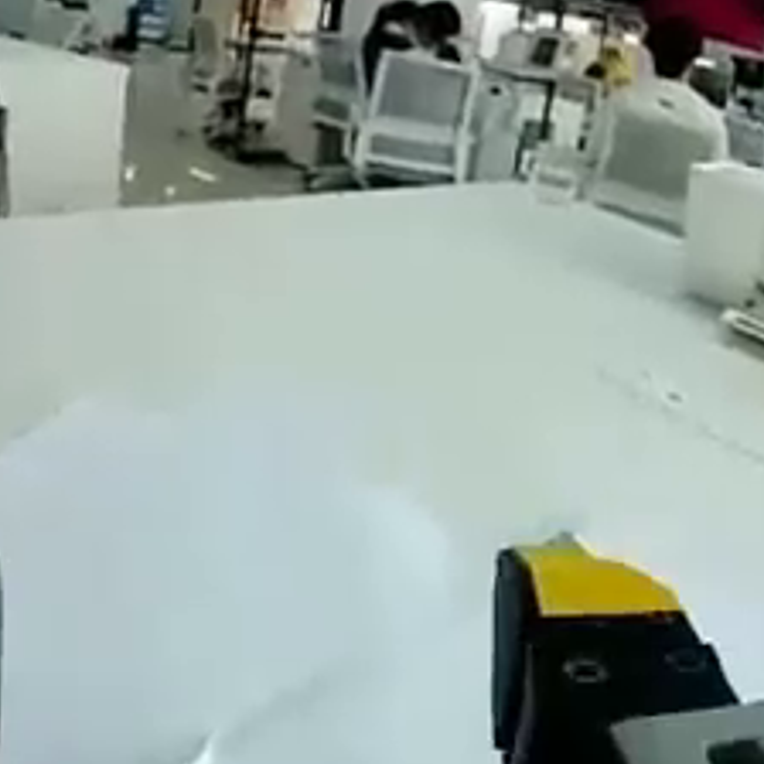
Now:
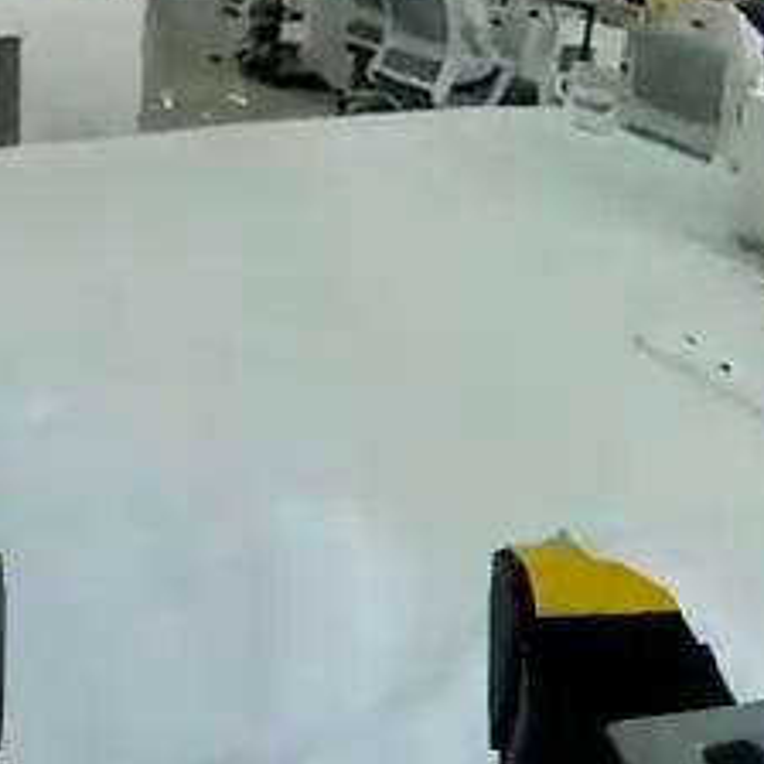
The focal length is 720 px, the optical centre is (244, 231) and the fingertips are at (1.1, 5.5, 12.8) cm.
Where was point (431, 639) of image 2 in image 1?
[457, 588]
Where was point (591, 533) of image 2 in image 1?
[588, 532]
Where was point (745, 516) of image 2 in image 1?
[696, 505]
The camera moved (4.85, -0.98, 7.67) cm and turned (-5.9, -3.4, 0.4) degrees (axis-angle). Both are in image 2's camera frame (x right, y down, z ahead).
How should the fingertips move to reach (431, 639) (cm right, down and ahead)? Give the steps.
In image 1: (457, 588)
Lens distortion: large, but it has little effect on this depth
With the camera's turn undone = (457, 588) rotated by (5.9, 3.4, -0.4) degrees = (496, 504)
Parallax in y = 504 - 639 = -135 px
Pixels from centre = 504 - 231 = 273 px
Depth = (focal length * move down - pixels from centre * move ahead) / parallax = (720 * (-0.98) - 273 * 7.67) / (-135) = (-705.6 - 2093.91) / (-135) = -2799.51 / (-135) = 20.7 cm
Right of the camera ≈ 6.3 cm
Down from the camera ≈ 13.6 cm
From the fingertips = (right, down, depth) - fingertips = (6.3, 13.6, 20.7) - (1.1, 5.5, 12.8) = (5.2, 8.1, 7.9) cm
Would the fingertips close on that exact spot? no
